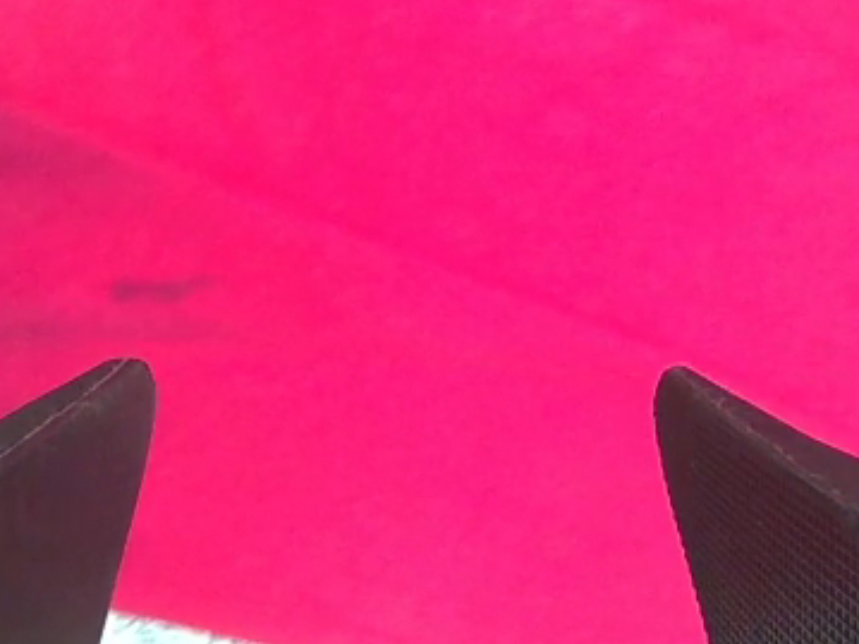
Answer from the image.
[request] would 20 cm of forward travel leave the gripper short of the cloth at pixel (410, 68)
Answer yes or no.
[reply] No.
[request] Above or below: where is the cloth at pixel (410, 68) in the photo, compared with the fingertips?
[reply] Above.
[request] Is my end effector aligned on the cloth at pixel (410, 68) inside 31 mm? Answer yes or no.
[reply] Yes.
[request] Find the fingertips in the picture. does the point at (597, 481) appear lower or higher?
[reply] Lower.
